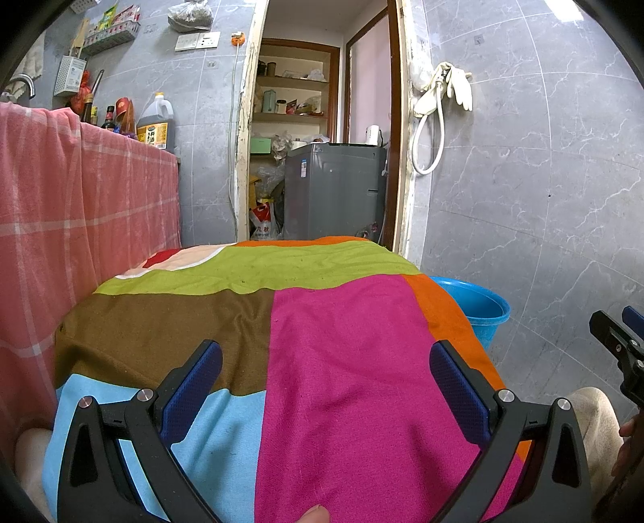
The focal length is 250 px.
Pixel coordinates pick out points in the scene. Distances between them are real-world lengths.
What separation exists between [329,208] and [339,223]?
4.21 inches

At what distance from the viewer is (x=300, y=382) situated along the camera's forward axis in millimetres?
159

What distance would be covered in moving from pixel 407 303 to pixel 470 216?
0.801 m

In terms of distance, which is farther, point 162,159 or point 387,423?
point 162,159

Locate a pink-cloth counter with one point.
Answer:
(80, 200)

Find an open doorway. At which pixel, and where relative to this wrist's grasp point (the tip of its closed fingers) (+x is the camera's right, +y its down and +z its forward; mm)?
(322,120), offset (-13, -1433, 1862)

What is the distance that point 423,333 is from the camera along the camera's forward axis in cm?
23.3

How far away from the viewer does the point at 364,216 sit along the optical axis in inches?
56.09

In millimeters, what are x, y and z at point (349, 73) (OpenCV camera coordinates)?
(228, -1763, 1670)

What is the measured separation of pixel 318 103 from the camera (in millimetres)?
1925

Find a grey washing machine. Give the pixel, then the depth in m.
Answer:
(334, 188), 1.310 m

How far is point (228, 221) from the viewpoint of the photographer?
2.749 ft

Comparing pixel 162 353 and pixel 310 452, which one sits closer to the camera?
pixel 310 452

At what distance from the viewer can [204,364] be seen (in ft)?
0.293

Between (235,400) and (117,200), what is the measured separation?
37.6 cm

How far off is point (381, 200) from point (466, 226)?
2.132 ft

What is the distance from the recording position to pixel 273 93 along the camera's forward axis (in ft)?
5.745

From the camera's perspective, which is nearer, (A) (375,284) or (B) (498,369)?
(A) (375,284)

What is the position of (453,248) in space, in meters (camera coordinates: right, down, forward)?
(0.560, -0.100, 0.959)

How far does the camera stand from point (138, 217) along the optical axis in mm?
379

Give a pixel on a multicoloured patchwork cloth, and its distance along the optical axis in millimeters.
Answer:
(322, 342), 205 millimeters
